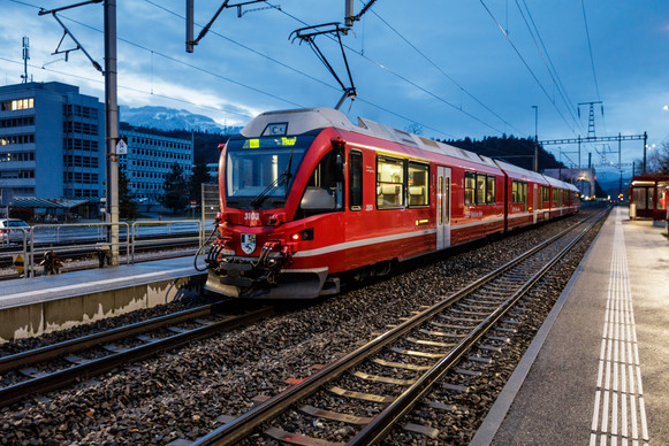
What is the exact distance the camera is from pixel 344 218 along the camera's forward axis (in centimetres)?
905

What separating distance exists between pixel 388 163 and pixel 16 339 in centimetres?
723

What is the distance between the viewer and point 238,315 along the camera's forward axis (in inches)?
327

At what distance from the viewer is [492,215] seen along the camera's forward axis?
762 inches

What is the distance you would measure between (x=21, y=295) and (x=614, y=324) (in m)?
8.98

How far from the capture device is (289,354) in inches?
251

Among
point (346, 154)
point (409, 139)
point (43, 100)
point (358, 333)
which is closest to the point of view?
point (358, 333)

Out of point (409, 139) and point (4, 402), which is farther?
point (409, 139)

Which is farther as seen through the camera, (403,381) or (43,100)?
(43,100)

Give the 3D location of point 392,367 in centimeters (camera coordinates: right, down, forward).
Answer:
(67, 169, 600)

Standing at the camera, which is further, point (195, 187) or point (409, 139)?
point (195, 187)

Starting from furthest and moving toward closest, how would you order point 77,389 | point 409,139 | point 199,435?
1. point 409,139
2. point 77,389
3. point 199,435

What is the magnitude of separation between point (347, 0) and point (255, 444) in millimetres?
9051

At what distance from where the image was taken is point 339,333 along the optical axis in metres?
7.32

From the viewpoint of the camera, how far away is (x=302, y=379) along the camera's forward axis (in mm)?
5443

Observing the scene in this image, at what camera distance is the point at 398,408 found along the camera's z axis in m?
4.60

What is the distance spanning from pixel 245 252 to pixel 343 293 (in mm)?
2606

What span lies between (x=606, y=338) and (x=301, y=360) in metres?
4.11

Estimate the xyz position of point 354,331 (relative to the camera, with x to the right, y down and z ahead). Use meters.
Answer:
(0.28, 1.58, 7.45)

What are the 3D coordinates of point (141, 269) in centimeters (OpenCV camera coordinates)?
(-419, 101, 1115)

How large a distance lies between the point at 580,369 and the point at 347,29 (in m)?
8.24

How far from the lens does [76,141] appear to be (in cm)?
7519

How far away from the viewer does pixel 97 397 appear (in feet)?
16.8
